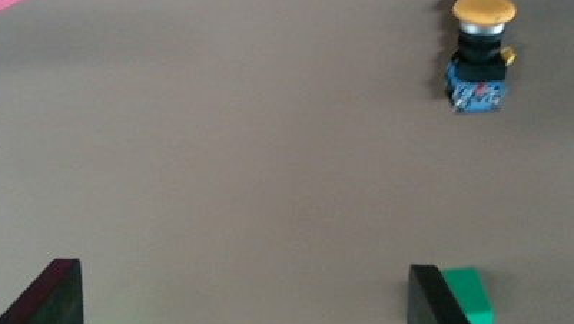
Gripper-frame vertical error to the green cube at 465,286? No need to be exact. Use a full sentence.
The TCP, moving up or down in gripper coordinates to center on the green cube at 465,286, needs to go 14 centimeters down.
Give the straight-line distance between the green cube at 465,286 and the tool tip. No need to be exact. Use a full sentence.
The green cube at 465,286 lies roughly 38 centimeters from the fingertips.
